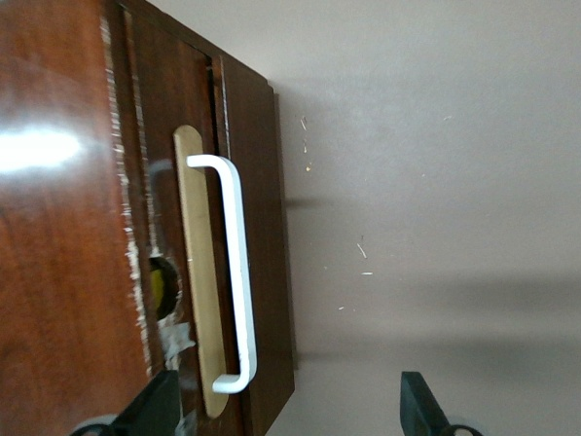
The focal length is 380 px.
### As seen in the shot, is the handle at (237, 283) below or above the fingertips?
above

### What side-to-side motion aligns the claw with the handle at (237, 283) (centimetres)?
4.0 cm left

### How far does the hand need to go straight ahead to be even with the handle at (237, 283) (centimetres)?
8.4 cm

